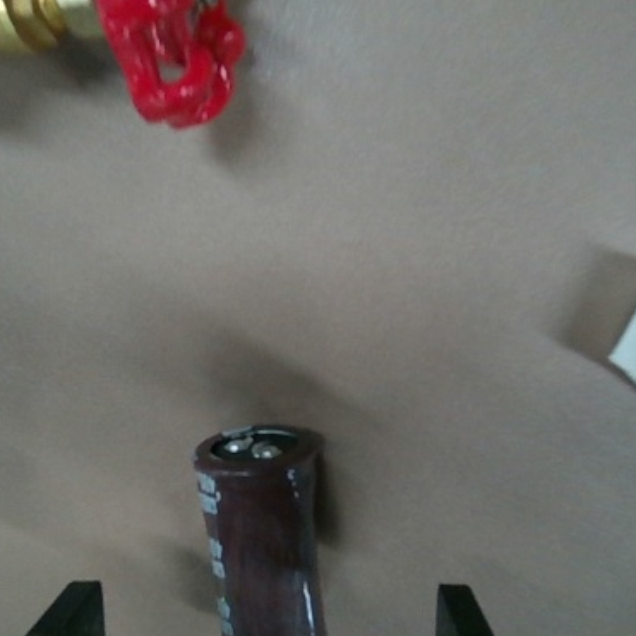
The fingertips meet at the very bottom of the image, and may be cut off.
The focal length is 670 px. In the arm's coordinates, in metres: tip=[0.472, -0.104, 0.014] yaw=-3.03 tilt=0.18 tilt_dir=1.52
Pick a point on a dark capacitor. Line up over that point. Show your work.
Dark capacitor: at (261, 561)
Spot straight below the gripper: (268, 628)
Gap right in the picture ≈ -0.001 m
Gap up in the picture ≈ 0.020 m
Picture right, in the arm's axes = (cos(yaw), sin(yaw)) = (cos(-3.03), sin(-3.03)) = (-0.994, -0.111)
Picture up, in the arm's axes = (-sin(yaw), cos(yaw)) = (0.111, -0.994)
Move = gap right * picture right + gap up * picture up = -0.001 * (-0.994, -0.111) + 0.020 * (0.111, -0.994) = (0.003, -0.020) m
Target = tip + move = (0.472, -0.104) + (0.003, -0.020) = (0.475, -0.124) m
Distance to move = sqrt(0.003^2 + (-0.020)^2) = 0.02022 m
Already lined up (within 0.02 m)? 0.02022 >= 0.02, so no
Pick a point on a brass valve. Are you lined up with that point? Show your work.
Brass valve: at (12, 11)
Spot straight below the gripper: (268, 628)
Gap right in the picture ≈ -0.042 m
Gap up in the picture ≈ 0.137 m
Picture right, in the arm's axes = (cos(yaw), sin(yaw)) = (cos(-3.03), sin(-3.03)) = (-0.994, -0.111)
Picture up, in the arm's axes = (-sin(yaw), cos(yaw)) = (0.111, -0.994)
Move = gap right * picture right + gap up * picture up = -0.042 * (-0.994, -0.111) + 0.137 * (0.111, -0.994) = (0.057, -0.132) m
Target = tip + move = (0.472, -0.104) + (0.057, -0.132) = (0.529, -0.236) m
Distance to move = sqrt(0.057^2 + (-0.132)^2) = 0.144 m
Lined up (within 0.02 m)? 0.144 >= 0.02, so no
